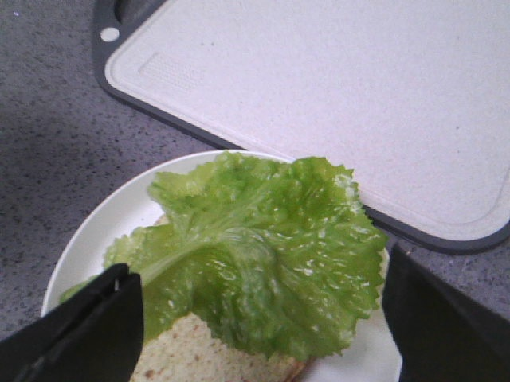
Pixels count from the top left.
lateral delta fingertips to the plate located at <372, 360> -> Right 5.4 centimetres
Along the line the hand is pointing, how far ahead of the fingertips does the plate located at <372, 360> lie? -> 5.0 centimetres
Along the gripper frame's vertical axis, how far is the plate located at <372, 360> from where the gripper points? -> Down 7.6 centimetres
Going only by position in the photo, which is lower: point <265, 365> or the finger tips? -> Point <265, 365>
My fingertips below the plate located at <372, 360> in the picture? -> No
